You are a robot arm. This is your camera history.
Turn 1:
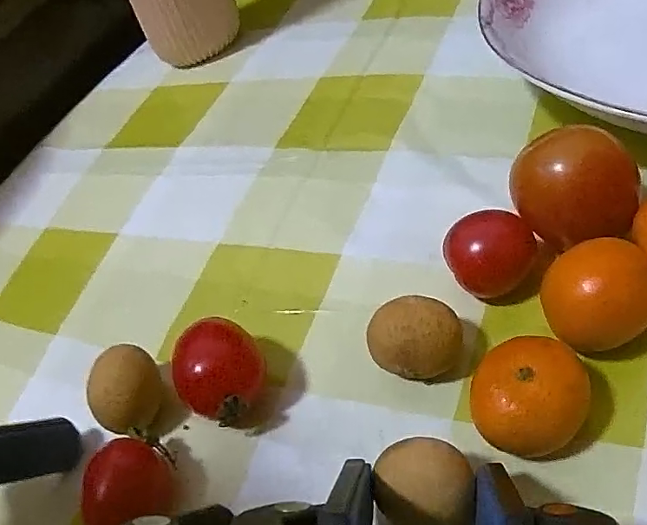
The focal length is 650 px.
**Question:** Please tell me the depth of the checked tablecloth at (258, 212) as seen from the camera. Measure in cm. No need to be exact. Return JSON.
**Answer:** {"value_cm": 27}

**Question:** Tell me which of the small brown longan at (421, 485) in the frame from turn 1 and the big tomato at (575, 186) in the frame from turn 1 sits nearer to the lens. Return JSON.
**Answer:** {"value": "small brown longan"}

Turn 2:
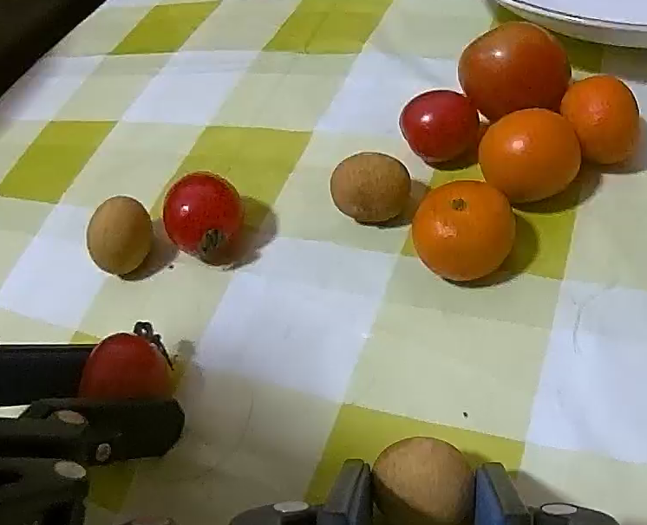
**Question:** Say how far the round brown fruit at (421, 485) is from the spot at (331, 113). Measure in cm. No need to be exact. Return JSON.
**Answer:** {"value_cm": 19}

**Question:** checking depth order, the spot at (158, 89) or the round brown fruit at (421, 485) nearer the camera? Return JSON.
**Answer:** {"value": "round brown fruit at (421, 485)"}

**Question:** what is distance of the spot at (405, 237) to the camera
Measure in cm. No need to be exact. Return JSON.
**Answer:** {"value_cm": 23}

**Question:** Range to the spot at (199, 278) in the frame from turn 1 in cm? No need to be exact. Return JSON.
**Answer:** {"value_cm": 25}

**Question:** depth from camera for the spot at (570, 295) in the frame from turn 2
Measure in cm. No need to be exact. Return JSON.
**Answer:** {"value_cm": 19}

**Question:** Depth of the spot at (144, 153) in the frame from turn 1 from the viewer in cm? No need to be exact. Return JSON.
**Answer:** {"value_cm": 33}

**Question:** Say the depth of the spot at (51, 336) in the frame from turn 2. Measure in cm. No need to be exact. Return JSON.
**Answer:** {"value_cm": 24}

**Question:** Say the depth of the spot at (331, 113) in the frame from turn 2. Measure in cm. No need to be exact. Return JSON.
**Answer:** {"value_cm": 28}

